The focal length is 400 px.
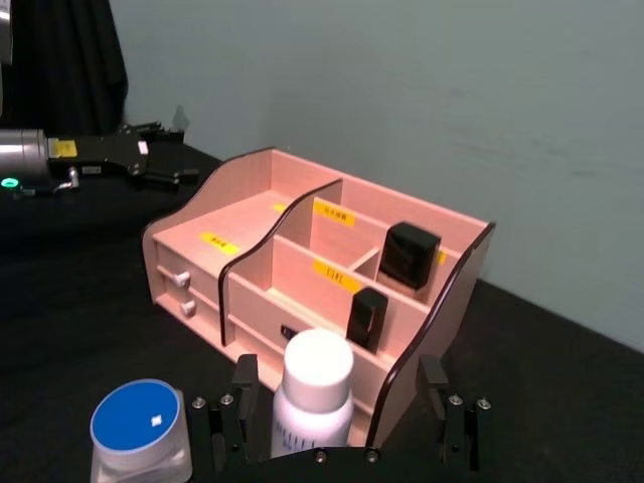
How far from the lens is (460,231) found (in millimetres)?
374

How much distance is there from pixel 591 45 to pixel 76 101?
1.016 m

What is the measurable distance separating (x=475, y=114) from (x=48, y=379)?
20.36 inches

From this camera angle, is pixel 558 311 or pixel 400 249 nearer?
pixel 400 249

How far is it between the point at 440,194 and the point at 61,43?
894 mm

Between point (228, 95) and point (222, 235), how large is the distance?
0.448 meters

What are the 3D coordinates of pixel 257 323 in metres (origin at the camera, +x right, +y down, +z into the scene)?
(-0.053, 0.070, 0.340)

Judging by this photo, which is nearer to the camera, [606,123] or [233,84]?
[606,123]

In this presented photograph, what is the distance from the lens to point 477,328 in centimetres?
43.8

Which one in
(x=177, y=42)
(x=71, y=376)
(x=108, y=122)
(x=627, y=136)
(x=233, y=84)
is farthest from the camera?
(x=108, y=122)

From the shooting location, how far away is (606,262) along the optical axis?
1.420 feet

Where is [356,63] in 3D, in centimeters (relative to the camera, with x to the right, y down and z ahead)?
(5.2, -24.9, 55.3)

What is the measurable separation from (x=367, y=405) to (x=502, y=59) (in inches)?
15.30

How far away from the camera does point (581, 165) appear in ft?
1.372

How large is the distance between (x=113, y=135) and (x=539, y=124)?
47.3 centimetres

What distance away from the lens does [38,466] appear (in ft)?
0.915

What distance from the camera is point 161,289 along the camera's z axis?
0.428 meters

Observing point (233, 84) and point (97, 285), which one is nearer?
point (97, 285)

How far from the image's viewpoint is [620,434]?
339mm

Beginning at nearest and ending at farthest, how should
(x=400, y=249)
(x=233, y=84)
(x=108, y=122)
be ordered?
(x=400, y=249)
(x=233, y=84)
(x=108, y=122)

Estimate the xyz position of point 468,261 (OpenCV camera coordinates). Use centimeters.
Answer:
(11.5, 1.5, 30.6)

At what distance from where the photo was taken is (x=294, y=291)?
380 millimetres

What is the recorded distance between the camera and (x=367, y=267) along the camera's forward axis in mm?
363
